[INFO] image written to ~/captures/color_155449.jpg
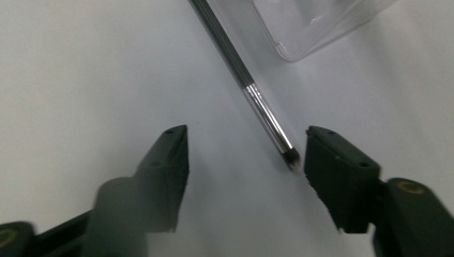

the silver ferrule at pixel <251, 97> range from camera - 130 mm
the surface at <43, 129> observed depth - 133 mm
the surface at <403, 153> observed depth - 129 mm
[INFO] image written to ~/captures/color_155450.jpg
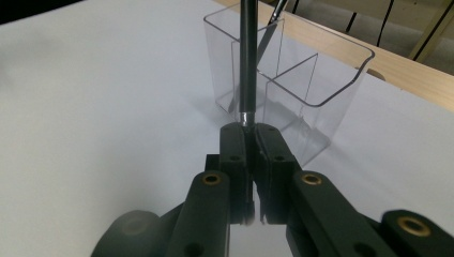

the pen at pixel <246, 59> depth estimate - 88 mm
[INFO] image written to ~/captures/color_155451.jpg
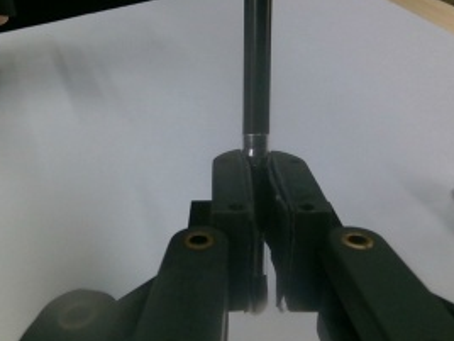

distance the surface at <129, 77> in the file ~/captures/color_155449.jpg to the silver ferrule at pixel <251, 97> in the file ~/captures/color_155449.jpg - 70 mm
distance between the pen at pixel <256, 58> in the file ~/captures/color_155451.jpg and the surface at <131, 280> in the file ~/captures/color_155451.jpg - 184 mm
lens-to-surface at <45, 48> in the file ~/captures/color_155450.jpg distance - 381 mm
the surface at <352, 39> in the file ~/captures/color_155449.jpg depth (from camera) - 128 mm
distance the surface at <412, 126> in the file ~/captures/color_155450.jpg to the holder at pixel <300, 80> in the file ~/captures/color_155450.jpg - 129 mm
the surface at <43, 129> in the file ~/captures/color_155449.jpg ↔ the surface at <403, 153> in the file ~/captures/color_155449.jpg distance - 206 mm
